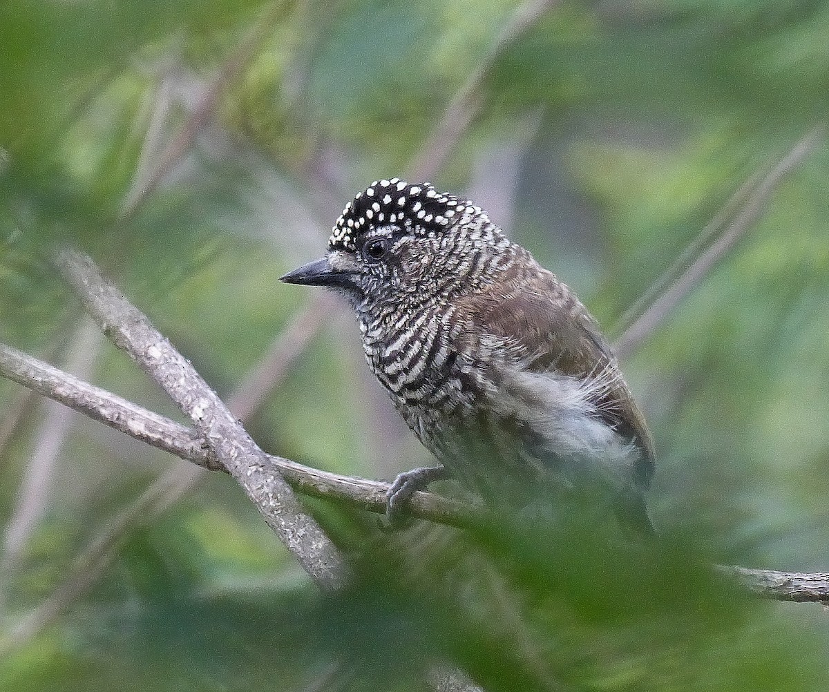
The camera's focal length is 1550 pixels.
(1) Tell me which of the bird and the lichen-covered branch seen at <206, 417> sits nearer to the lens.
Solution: The closer one is the lichen-covered branch.
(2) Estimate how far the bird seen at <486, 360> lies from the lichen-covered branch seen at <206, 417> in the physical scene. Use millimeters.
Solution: The distance is about 64 mm.
